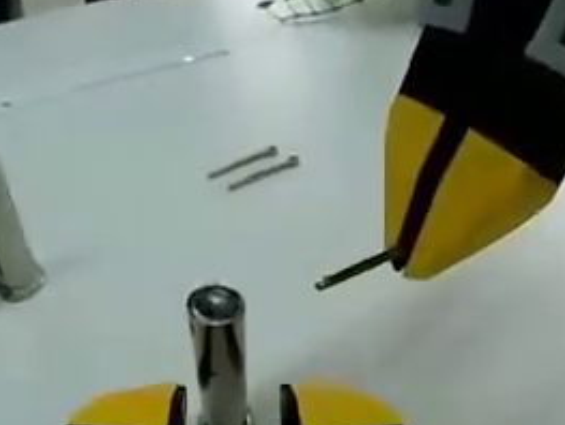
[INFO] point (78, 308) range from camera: 17.8 cm
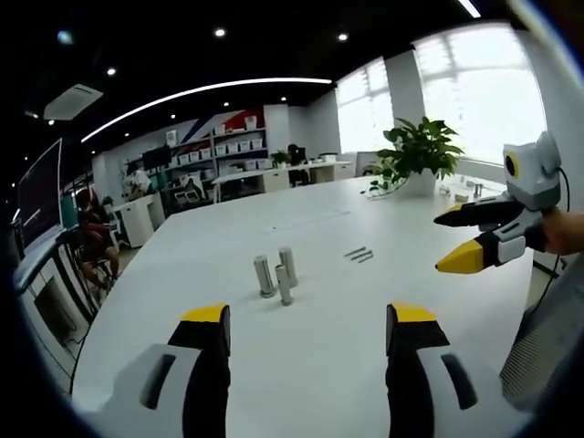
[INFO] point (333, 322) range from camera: 22.0 cm
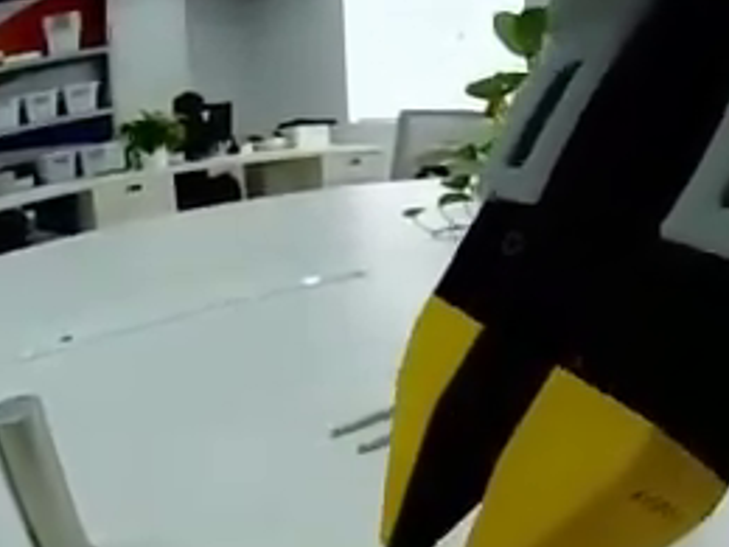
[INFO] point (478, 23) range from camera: 320.9 cm
